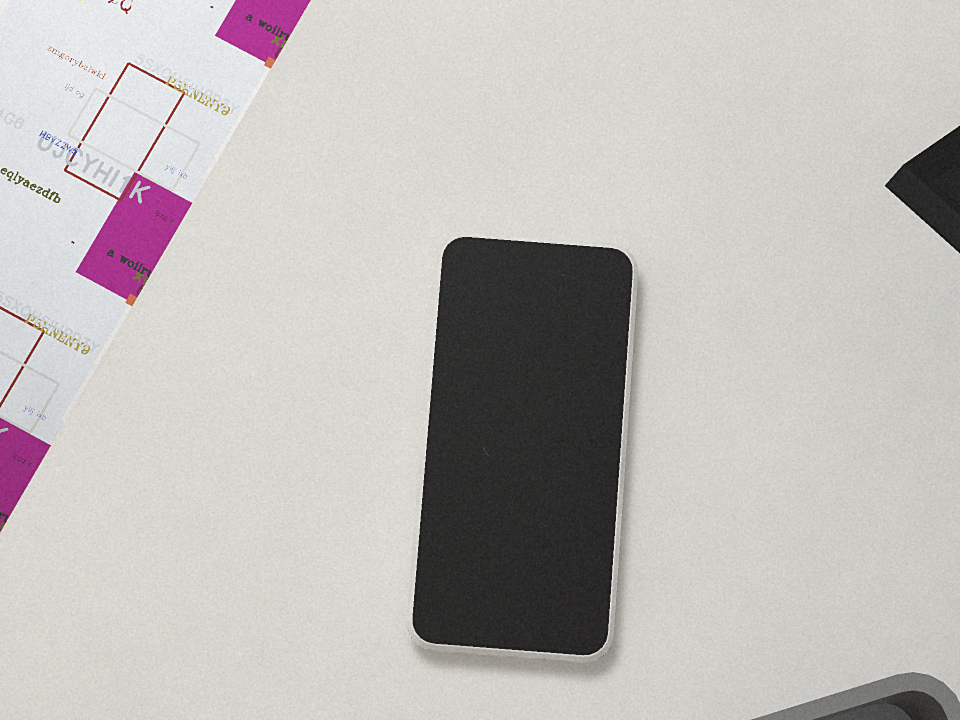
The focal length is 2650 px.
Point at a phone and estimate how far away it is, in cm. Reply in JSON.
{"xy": [523, 448], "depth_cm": 90.2}
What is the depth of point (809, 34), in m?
0.939
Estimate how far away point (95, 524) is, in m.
0.904
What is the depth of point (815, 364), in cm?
91.6
